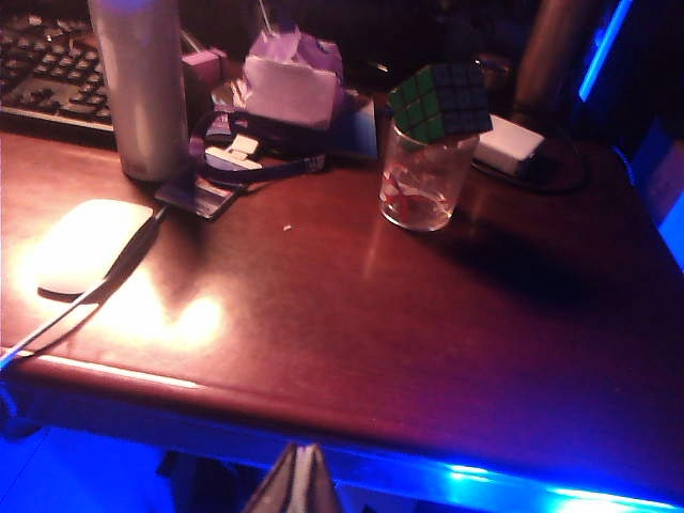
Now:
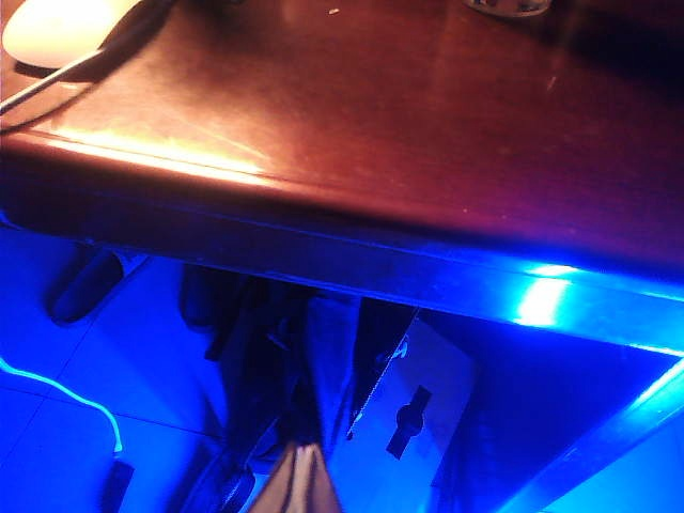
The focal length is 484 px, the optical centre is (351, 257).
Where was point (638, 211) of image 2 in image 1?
[497, 415]
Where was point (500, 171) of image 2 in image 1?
[402, 381]
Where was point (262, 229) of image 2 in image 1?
[224, 431]
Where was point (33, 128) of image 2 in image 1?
[54, 350]
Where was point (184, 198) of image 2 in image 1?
[166, 409]
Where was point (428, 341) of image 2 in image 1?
hidden
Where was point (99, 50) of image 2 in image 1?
[104, 280]
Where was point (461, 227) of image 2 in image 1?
[371, 432]
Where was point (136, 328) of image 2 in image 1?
[88, 443]
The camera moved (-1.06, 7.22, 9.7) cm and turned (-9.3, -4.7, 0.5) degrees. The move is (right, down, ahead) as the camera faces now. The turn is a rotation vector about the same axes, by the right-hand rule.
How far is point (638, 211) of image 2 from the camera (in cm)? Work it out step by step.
Match in image 1: (497, 415)
Lens distortion: small
With the camera's turn undone = (497, 415) rotated by (9.3, 4.7, -0.5) degrees = (536, 333)
Disparity in y = 333 - 211 = 122 px
Pixels from centre = 333 - 257 = 76 px
Depth = (focal length * move down - pixels from centre * move ahead) / disparity = (484 * 7.22 - 76 * 9.7) / 122 = (3494.48 - 737.2) / 122 = 2757.28 / 122 = 22.6 cm
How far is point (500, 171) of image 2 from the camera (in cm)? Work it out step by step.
Match in image 1: (402, 381)
Lens distortion: small
With the camera's turn undone = (402, 381) rotated by (9.3, 4.7, -0.5) degrees = (441, 300)
Disparity in y = 300 - 171 = 129 px
Pixels from centre = 300 - 257 = 43 px
Depth = (focal length * move down - pixels from centre * move ahead) / disparity = (484 * 7.22 - 43 * 9.7) / 129 = (3494.48 - 417.1) / 129 = 3077.38 / 129 = 23.9 cm
